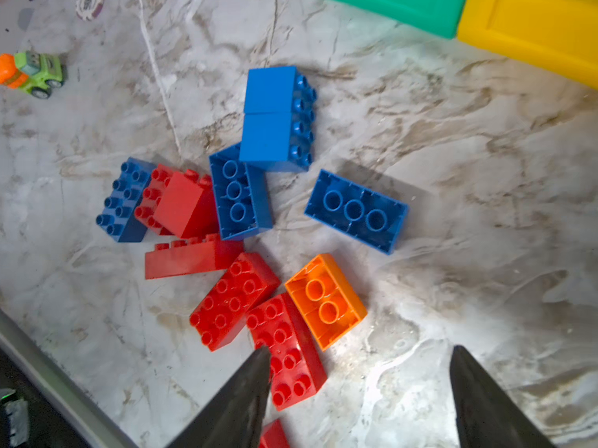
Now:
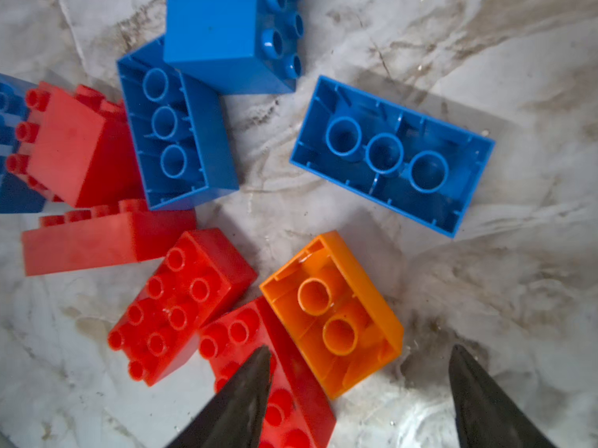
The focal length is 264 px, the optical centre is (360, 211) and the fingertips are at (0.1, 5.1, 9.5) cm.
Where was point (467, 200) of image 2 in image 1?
[395, 235]
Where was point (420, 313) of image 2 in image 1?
[379, 304]
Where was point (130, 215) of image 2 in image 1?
[213, 243]
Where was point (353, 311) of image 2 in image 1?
[337, 298]
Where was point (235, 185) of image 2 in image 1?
[270, 225]
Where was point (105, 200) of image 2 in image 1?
[196, 234]
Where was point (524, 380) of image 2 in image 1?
[440, 345]
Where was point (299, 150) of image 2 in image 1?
[309, 207]
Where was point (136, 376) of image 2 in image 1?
[205, 343]
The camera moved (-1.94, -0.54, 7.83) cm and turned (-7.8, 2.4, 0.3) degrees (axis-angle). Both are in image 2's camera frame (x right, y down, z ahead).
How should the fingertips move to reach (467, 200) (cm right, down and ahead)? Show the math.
Same point in image 1: (395, 235)
Lens distortion: small
With the camera's turn undone = (395, 235) rotated by (7.8, -2.4, -0.3) degrees = (384, 199)
Disparity in x = 384 - 467 = -83 px
Pixels from centre = 384 - 360 = 24 px
Depth = (focal length × move right - pixels from centre × move ahead) / disparity = (264 × (-1.94) - 24 × 7.83) / (-83) = (-512.16 - 187.92) / (-83) = -700.08 / (-83) = 8.4 cm
Right of the camera = (x - centre x) × depth / focal length = (467 - 360) × 8.4 / 264 = 3.4 cm
Down from the camera = (y - centre y) × depth / focal length = (200 - 211) × 8.4 / 264 = -0.4 cm
Offset = (right, down, depth) - fingertips = (3.4, -0.4, 8.4) - (0.1, 5.1, 9.5) = (3.3, -5.5, -1.1) cm
Between the fingers? no
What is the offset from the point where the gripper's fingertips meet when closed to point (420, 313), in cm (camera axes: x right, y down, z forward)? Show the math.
Same point in image 1: (379, 304)
Lens distortion: small
With the camera's turn undone = (379, 304) rotated by (7.8, -2.4, -0.3) degrees = (368, 265)
Disparity in x = 368 - 420 = -52 px
Pixels from centre = 368 - 360 = 8 px
Depth = (focal length × move right - pixels from centre × move ahead) / disparity = (264 × (-1.94) - 8 × 7.83) / (-52) = (-512.16 - 62.64) / (-52) = -574.8 / (-52) = 11.1 cm
Right of the camera ≈ 2.6 cm
Down from the camera ≈ 4.0 cm
Offset = (right, down, depth) - fingertips = (2.6, 4.0, 11.1) - (0.1, 5.1, 9.5) = (2.5, -1.1, 1.6) cm
Between the fingers? no
